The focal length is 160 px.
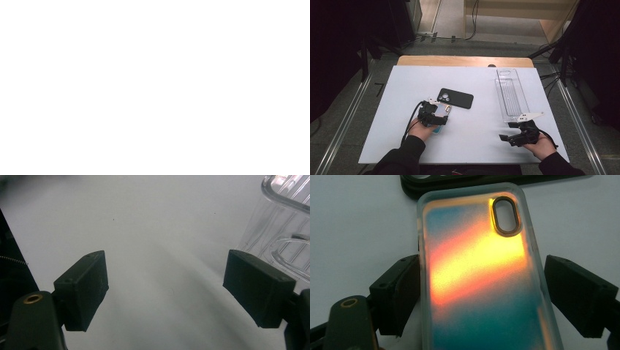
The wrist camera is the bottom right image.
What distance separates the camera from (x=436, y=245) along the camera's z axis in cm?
8.9

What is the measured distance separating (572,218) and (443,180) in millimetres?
99

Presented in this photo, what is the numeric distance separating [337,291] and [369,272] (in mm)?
21

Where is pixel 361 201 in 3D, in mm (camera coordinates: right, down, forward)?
(-76, -45, 116)

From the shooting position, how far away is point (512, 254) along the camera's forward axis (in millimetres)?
87

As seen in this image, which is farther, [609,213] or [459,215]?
[609,213]

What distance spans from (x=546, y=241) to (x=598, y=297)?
0.061 metres

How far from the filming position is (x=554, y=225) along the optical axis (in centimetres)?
11.8

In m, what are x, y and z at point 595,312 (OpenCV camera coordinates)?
(0.051, 0.019, 0.062)

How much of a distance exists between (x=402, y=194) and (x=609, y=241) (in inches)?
6.15

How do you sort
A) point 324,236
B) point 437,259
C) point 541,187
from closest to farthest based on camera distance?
point 437,259 → point 324,236 → point 541,187

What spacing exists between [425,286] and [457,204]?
0.051 m

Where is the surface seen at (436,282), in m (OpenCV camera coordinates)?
(-0.015, 0.010, 0.083)

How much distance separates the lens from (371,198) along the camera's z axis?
0.385ft

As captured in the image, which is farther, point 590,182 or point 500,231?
point 590,182

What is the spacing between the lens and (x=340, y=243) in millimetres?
107

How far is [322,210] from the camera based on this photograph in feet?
0.370

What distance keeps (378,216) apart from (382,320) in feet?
0.263

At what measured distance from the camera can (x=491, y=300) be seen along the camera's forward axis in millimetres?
80

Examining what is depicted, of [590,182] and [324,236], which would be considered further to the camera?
[590,182]

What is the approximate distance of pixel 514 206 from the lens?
3.76 inches

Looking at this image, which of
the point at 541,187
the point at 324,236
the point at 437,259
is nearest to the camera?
the point at 437,259

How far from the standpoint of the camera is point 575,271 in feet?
0.226
